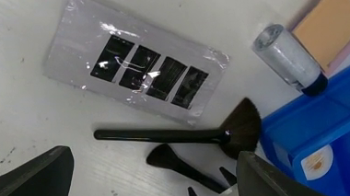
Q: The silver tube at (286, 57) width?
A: For the silver tube at (286, 57), the width is 37 millimetres.
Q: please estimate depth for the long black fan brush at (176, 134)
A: The long black fan brush at (176, 134) appears at a camera distance of 387 millimetres.
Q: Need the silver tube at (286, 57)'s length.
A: The span of the silver tube at (286, 57) along its longest direction is 85 millimetres.
